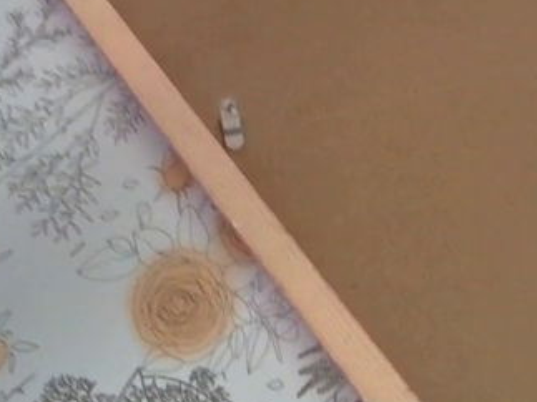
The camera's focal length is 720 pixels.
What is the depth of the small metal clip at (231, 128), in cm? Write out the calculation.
Physical size ≈ 2.3 cm
Opposite edges: (226, 98), (236, 150)
Size in pixels = sqrt((236 - 226)^2 + (150 - 98)^2) = 53 px
Distance = focal length * physical size / size in pixels = 720 * 2.3 / 53 = 31.2 cm
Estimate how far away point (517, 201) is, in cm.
27.5
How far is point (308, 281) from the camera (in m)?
0.263
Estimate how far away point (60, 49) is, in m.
0.335
